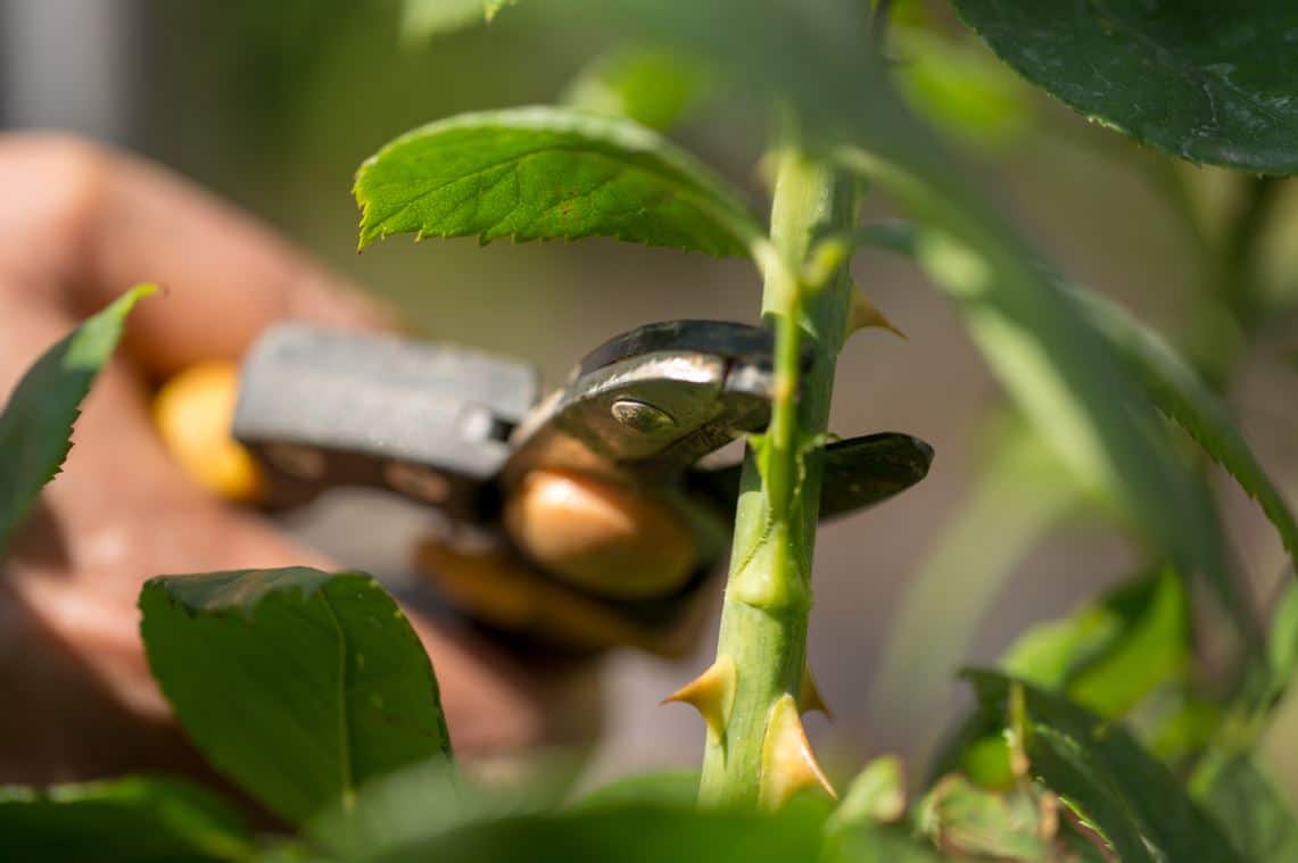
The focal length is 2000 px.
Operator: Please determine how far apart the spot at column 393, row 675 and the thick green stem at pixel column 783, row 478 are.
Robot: About 6.0 cm apart.
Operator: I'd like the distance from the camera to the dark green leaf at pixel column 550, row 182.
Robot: Depth: 27.4 cm.
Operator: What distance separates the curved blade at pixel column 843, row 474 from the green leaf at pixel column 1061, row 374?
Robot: Looks like 6.6 cm.
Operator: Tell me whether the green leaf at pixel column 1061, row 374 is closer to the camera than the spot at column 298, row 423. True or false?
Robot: True
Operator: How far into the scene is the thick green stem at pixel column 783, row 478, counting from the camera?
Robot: The camera is 25.5 cm from the thick green stem at pixel column 783, row 478.
